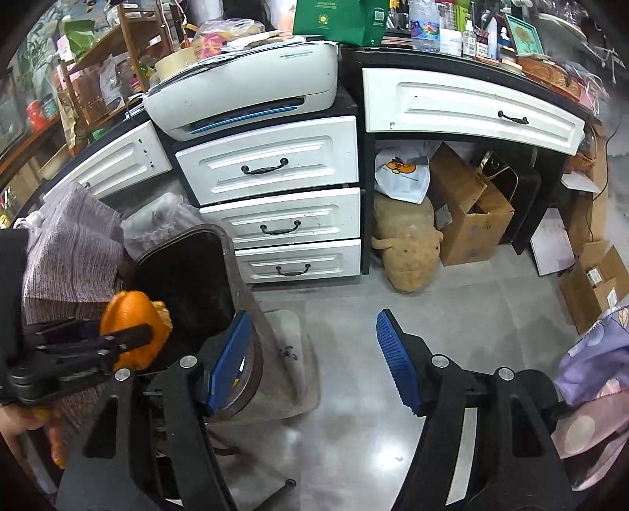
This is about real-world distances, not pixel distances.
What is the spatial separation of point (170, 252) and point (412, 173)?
2.361 feet

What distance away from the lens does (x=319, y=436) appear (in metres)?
0.57

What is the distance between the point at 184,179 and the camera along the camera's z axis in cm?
54.4

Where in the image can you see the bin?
(236, 275)

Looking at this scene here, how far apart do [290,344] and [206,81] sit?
0.59m

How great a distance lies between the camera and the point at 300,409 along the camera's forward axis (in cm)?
52.2

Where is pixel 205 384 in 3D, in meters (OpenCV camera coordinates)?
(-0.037, 0.043, 0.066)

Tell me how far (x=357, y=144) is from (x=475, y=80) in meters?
0.33

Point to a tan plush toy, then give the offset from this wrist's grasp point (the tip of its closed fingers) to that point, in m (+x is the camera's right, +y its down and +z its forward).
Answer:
(405,244), offset (0.276, -0.069, 0.582)

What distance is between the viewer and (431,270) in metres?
0.74

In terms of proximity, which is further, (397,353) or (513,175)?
(513,175)

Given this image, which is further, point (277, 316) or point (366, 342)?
point (366, 342)

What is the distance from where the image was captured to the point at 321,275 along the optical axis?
82.3cm

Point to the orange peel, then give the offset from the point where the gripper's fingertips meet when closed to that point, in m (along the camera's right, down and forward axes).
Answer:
(133, 318), offset (-0.159, 0.019, 0.031)

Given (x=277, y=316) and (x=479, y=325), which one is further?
(x=479, y=325)

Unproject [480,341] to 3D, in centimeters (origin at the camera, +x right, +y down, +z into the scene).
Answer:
(57.4, 30.1, 65.7)

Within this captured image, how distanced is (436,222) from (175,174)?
0.90m

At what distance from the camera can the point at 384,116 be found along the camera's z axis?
0.43 metres

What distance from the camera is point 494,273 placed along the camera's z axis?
81.0cm

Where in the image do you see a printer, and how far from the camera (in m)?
(244, 94), 0.366 m

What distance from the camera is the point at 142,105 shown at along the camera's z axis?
1.487 feet
